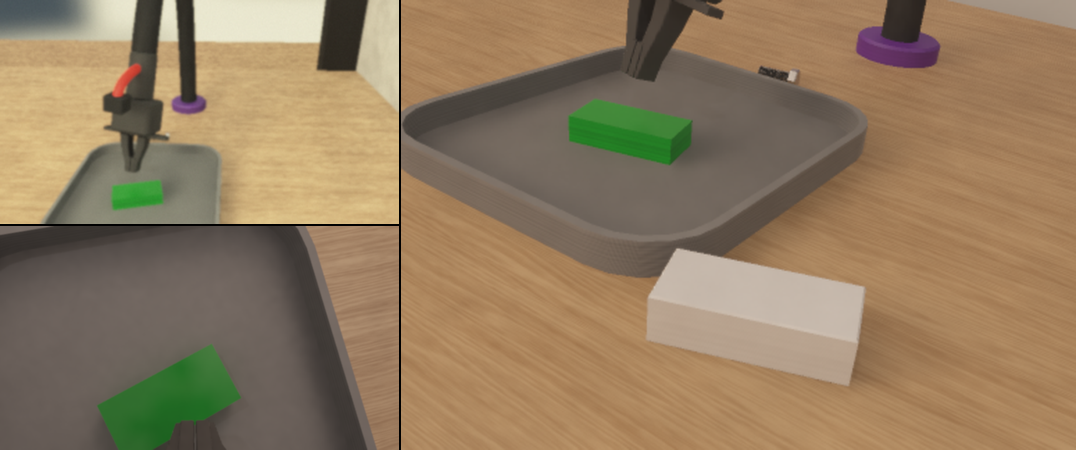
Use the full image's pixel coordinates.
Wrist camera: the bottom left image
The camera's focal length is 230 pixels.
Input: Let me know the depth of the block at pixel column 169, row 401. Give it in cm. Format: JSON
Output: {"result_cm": 14.1}
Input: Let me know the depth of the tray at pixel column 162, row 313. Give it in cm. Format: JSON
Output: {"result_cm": 16.7}
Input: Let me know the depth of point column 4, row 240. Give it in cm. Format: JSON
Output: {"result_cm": 15.0}
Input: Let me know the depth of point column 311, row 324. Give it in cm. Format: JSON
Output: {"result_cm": 17.4}
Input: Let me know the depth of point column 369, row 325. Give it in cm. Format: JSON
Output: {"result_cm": 18.2}
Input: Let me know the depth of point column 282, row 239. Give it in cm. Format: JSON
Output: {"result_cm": 18.1}
